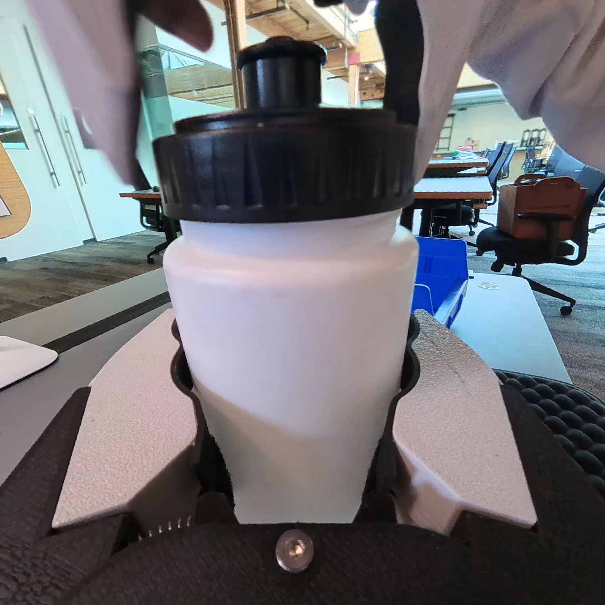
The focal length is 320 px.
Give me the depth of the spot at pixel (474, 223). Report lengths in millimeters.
3112 mm
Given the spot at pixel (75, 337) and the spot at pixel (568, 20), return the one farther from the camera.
the spot at pixel (75, 337)
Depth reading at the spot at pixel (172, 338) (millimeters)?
103 mm
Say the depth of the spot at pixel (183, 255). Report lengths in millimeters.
75 mm
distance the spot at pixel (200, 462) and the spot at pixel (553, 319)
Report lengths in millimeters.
2470 mm
